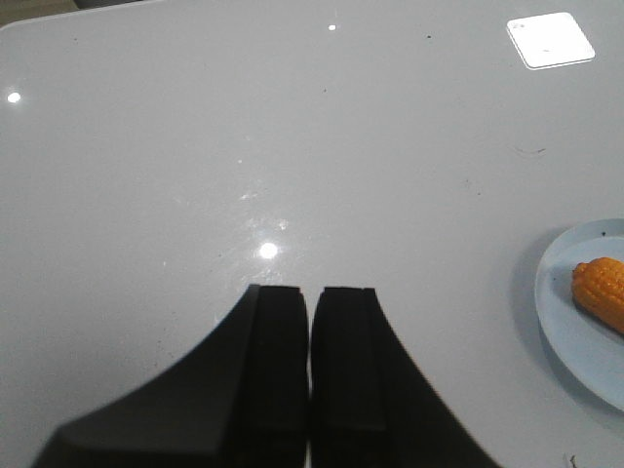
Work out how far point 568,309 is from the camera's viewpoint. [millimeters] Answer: 428 millimeters
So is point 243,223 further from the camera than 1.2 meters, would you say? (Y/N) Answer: N
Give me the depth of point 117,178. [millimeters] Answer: 550 millimeters
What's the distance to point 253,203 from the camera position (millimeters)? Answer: 519 millimeters
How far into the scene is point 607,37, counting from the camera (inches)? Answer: 24.3 inches
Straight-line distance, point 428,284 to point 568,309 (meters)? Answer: 0.122 meters
